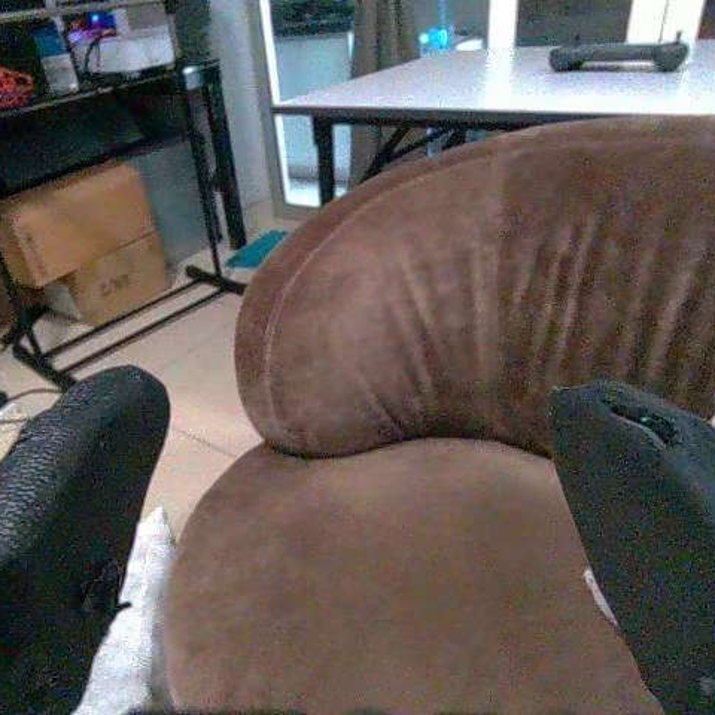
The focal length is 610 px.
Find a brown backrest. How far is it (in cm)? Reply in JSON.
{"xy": [504, 268], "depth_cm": 68.8}
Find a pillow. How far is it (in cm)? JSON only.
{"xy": [125, 674], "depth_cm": 57.8}
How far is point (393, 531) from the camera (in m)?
0.625
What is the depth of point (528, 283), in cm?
67.7
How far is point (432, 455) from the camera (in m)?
0.744
